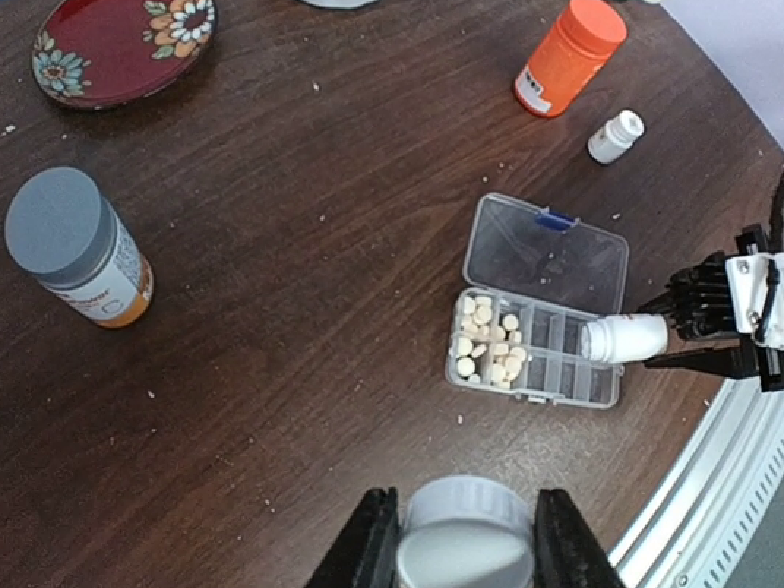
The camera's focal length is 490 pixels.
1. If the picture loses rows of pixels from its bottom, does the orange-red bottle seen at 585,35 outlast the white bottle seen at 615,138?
yes
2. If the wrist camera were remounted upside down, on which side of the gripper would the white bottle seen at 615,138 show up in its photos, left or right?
left
